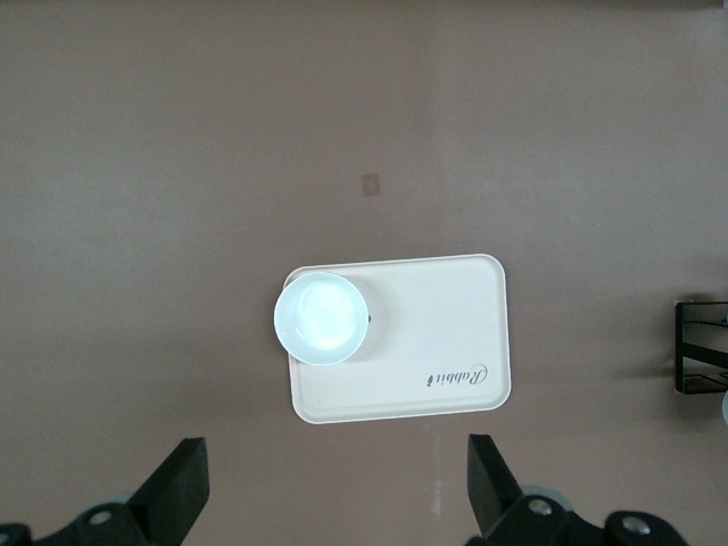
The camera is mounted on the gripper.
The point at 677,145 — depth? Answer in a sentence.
From the lens, the point at 677,145 is about 61.3 cm away.
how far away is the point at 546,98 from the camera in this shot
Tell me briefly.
The point at 546,98 sits 60.5 cm from the camera.
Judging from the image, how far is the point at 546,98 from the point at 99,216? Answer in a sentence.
Measured in 3D, the distance from the point at 546,98 to the point at 99,216 is 63.6 cm.
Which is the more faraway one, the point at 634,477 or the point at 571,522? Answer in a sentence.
Between the point at 571,522 and the point at 634,477, the one that lies farther from the camera is the point at 634,477.
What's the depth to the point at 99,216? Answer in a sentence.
From the lens, the point at 99,216 is about 59.9 cm away.
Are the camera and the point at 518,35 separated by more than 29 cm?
yes
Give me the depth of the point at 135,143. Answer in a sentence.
From the viewpoint of this photo, the point at 135,143 is 59.6 cm away.
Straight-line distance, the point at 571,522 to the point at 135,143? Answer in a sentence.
Measured in 3D, the distance from the point at 571,522 to the point at 135,143 is 65.8 cm.
